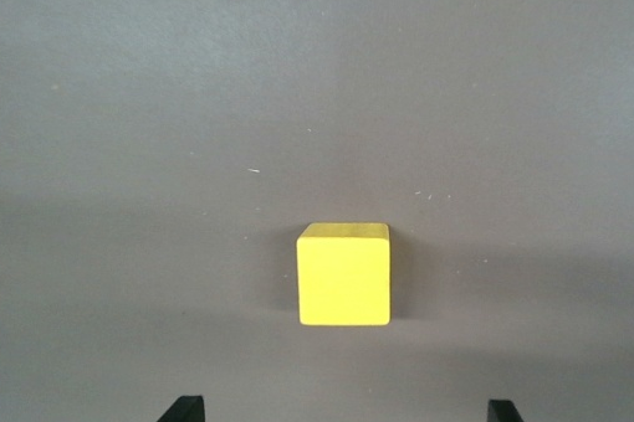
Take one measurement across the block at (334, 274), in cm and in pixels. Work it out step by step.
True size ≈ 4.7 cm
Endpoints: (298, 274), (389, 274)
Apparent size = 389 - 298 = 91 px
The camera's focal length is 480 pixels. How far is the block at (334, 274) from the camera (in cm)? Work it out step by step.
Distance = focal length × true size / apparent size = 480 × 4.7 / 91 = 24.8 cm
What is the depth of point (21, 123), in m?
0.29
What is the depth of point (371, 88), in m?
0.28
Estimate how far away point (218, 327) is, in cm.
31.5
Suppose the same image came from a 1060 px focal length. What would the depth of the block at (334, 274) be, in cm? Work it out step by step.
Distance = focal length × true size / apparent size = 1060 × 4.7 / 91 = 54.7 cm
